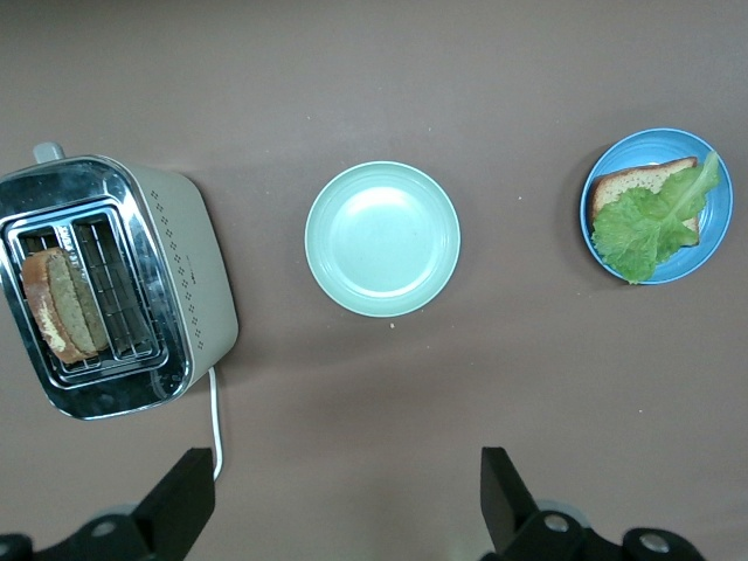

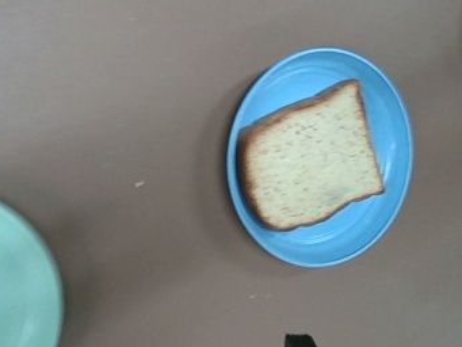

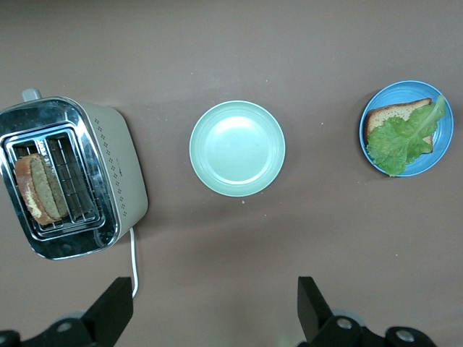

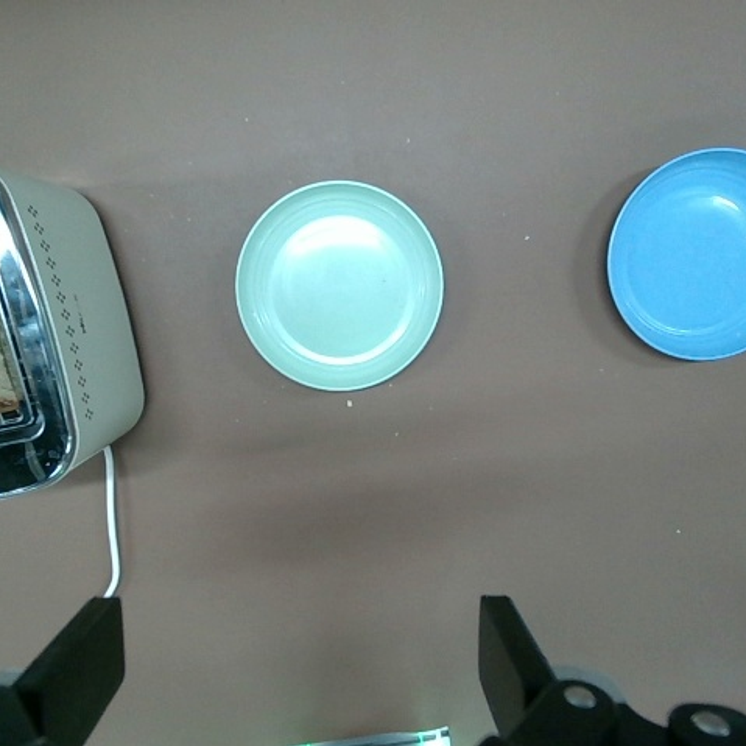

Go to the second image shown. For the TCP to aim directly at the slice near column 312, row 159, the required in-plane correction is 14 centimeters right and 2 centimeters up.
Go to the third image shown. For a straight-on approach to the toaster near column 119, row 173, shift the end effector 19 centimeters left and 4 centimeters up.
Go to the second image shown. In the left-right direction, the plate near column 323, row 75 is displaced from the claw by 16 centimeters right.
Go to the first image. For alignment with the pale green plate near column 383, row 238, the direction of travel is right.
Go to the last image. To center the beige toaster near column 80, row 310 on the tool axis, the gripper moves 20 centimeters left and 9 centimeters up.
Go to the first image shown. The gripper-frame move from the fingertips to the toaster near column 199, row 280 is 19 centimeters left, 4 centimeters up and 34 centimeters forward.
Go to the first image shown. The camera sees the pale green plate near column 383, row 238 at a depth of 59 centimeters.
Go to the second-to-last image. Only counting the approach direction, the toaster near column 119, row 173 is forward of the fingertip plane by 32 centimeters.
